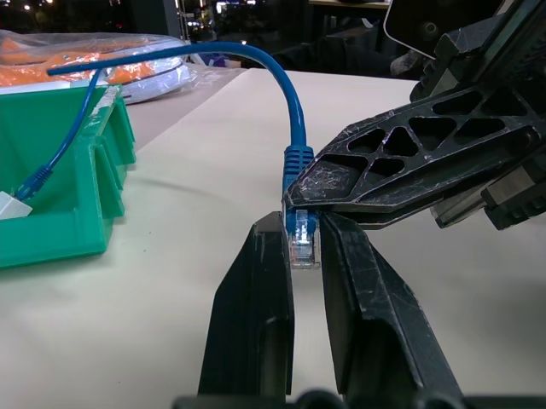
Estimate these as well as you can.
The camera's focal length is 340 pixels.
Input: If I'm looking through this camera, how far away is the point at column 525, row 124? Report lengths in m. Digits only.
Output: 0.093
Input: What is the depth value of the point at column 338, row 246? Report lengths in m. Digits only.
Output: 0.075
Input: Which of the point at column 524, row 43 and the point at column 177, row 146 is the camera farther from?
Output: point at column 177, row 146
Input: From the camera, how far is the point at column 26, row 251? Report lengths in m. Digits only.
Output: 0.181
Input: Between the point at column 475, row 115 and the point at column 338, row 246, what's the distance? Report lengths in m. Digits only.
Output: 0.063
